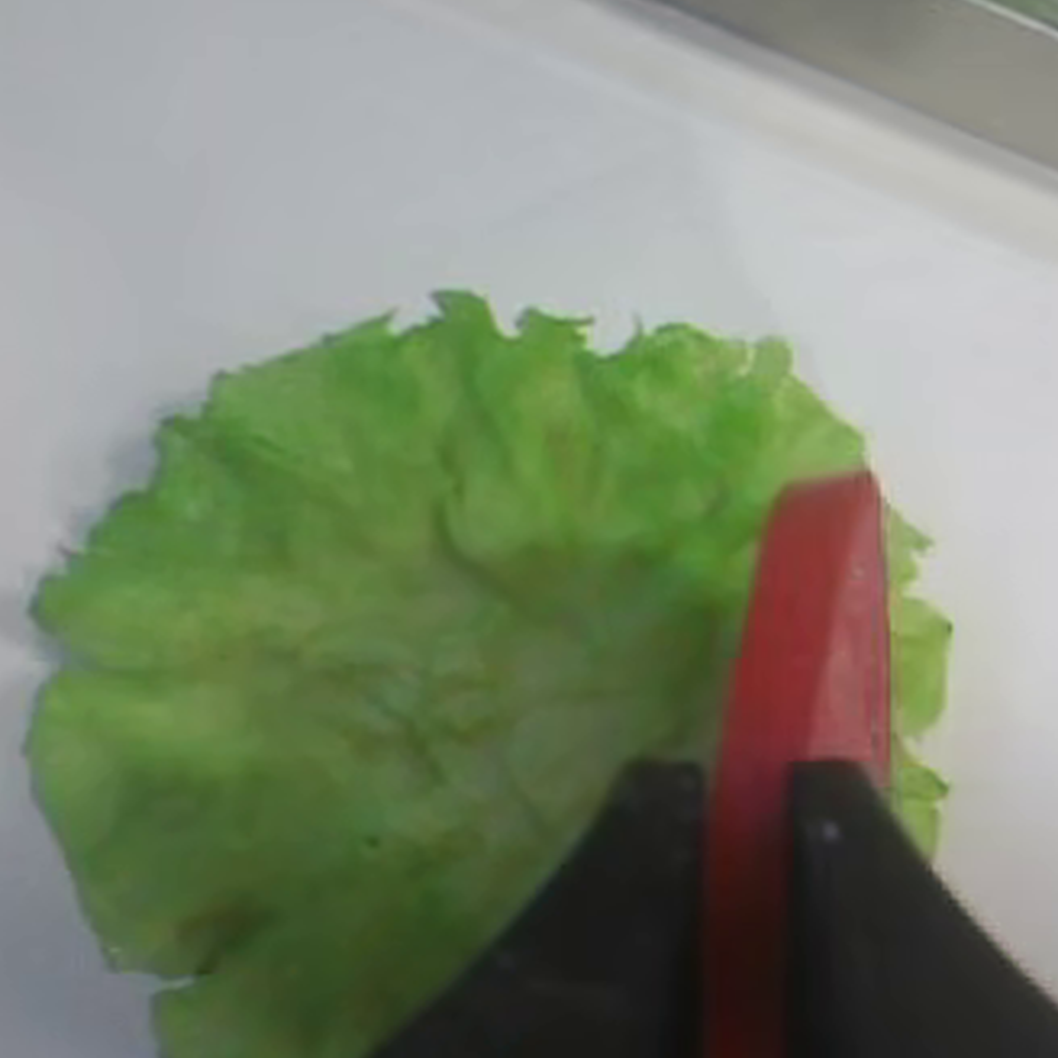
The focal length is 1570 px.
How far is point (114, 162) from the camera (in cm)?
22.1
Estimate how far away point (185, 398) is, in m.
0.220
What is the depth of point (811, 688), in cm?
12.5
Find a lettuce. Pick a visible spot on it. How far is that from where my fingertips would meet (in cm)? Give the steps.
Where the fingertips would meet: pixel (745, 880), depth: about 12.2 cm
Lettuce: pixel (437, 672), depth: about 20.7 cm
Ahead = object depth - fingertip depth = 20.7 - 12.2 = 8.5 cm
Right of the fingertips: about -4.1 cm
Down from the fingertips: about -1.0 cm
Total distance = sqrt(ahead^2 + right^2 + down^2) = sqrt(8.5^2 + (-4.1)^2 + (-1.0)^2) = 9.5 cm
